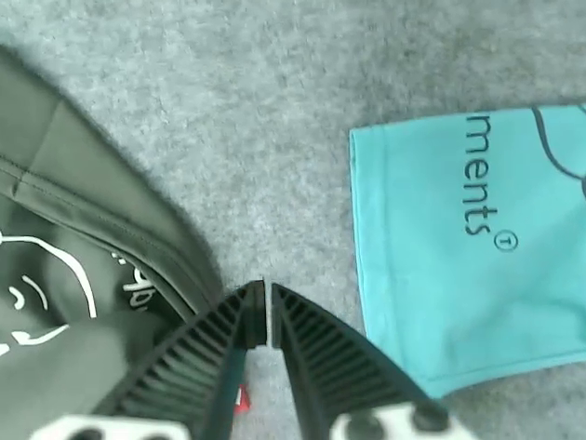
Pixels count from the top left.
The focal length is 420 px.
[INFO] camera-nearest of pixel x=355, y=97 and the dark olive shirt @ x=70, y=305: dark olive shirt @ x=70, y=305
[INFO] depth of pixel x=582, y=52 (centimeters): 23.2
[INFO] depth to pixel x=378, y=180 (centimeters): 23.7
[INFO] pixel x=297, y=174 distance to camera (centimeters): 24.6
